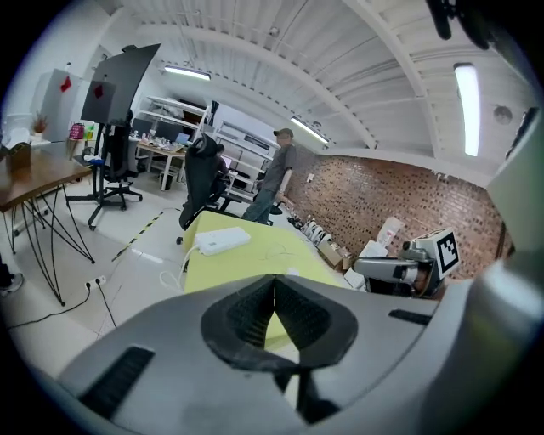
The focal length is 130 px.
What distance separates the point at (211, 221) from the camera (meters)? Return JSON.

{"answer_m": 0.575}

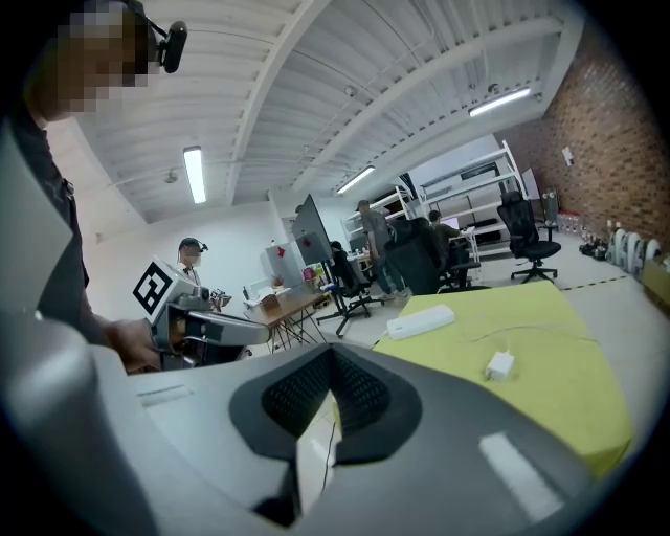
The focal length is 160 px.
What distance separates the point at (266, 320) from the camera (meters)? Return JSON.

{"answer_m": 1.114}

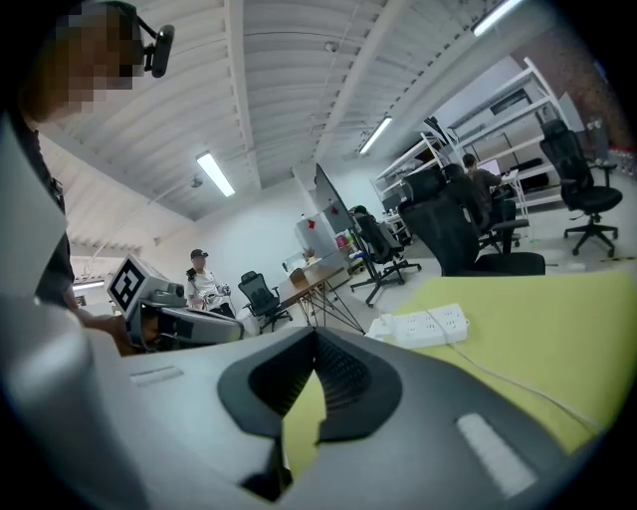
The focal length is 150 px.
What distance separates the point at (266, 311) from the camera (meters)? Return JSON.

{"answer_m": 2.314}

